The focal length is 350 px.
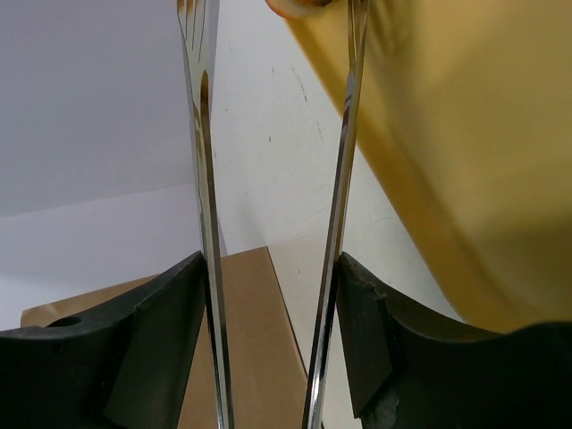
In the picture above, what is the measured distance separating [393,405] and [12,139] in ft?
2.60

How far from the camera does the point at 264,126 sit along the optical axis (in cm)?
37.7

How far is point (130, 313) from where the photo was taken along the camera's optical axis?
8.1 cm

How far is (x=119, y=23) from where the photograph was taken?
0.45 meters

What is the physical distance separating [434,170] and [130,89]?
1.945 feet

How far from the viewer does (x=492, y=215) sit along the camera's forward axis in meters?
0.12

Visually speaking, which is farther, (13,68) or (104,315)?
(13,68)

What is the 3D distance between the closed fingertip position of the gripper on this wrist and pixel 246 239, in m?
0.50

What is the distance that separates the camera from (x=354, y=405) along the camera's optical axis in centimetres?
10.8

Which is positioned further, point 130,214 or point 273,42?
point 130,214

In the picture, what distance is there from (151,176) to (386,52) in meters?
0.93

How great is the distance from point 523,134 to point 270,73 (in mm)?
258

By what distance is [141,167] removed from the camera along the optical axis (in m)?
0.91

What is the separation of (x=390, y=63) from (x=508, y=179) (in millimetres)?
76

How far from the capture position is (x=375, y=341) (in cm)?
8.4

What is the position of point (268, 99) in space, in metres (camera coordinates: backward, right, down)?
(-0.343, -0.017, -0.118)

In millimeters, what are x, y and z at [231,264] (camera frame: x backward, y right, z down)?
(-473, -73, 60)

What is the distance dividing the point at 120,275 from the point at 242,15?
85.3cm

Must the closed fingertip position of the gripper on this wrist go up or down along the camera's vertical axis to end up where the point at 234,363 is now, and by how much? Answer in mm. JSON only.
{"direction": "down", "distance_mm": 156}

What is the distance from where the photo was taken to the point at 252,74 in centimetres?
37.5

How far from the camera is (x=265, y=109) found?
35.7 cm

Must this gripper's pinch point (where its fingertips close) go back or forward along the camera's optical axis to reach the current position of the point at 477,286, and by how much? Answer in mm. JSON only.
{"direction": "back", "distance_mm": 19}

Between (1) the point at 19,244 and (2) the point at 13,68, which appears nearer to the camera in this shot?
(2) the point at 13,68

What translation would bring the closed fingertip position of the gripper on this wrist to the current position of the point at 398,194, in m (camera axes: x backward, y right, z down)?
(-0.005, 0.056, -0.028)

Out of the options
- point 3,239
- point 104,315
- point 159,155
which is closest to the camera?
point 104,315

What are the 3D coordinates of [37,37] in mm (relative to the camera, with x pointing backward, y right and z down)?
(-436, -314, -229)

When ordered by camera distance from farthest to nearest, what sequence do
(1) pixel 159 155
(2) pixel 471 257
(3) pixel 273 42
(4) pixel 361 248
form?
(1) pixel 159 155 → (3) pixel 273 42 → (4) pixel 361 248 → (2) pixel 471 257
